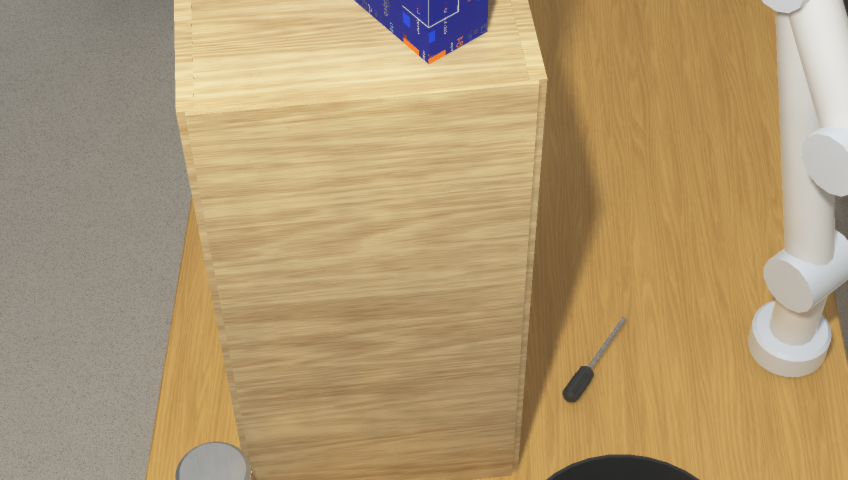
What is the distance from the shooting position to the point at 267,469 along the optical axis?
1369 millimetres

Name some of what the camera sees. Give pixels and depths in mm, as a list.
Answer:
- screwdriver (587, 371): 1486 mm

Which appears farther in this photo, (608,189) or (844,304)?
(844,304)

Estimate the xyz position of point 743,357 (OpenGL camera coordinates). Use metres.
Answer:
(0.326, -0.120, -1.515)

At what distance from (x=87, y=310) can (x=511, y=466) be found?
3.731ft

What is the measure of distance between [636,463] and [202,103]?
534 mm

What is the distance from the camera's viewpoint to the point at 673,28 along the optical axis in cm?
183.4

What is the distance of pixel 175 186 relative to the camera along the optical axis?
2.53m

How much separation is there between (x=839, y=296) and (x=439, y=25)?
151.6 centimetres

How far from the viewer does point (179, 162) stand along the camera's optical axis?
8.430ft

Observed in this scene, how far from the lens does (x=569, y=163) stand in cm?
169.0

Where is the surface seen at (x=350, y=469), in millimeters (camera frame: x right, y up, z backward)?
(-69, -214, -1386)

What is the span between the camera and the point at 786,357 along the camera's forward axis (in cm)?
147.5

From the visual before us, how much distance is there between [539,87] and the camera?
1.04m

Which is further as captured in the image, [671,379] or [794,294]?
[671,379]

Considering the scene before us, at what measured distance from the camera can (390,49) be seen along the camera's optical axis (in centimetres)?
105.3

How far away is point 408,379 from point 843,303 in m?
1.27

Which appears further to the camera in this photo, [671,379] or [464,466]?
[671,379]
